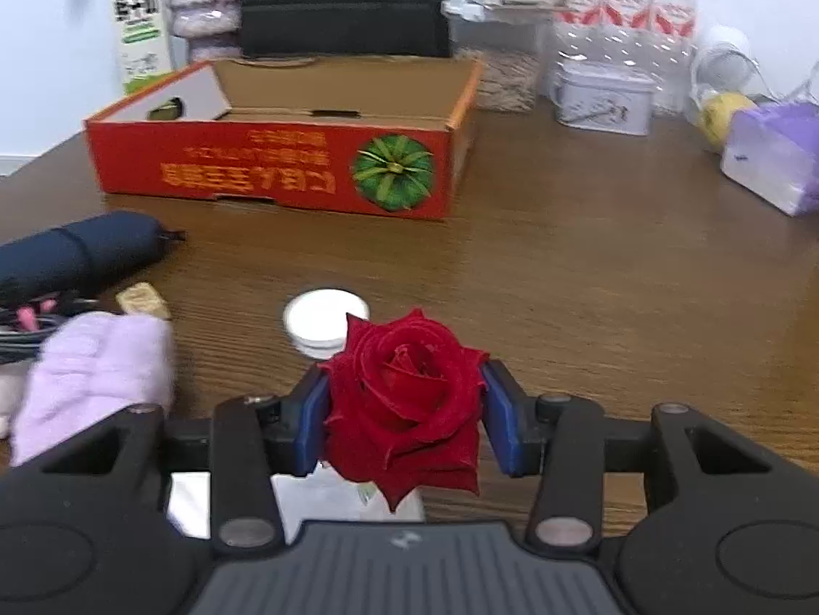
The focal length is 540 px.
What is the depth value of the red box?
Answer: 36.2 centimeters
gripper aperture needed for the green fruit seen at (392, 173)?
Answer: 5.7 centimeters
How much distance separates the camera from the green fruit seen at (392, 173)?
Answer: 37.1 centimeters
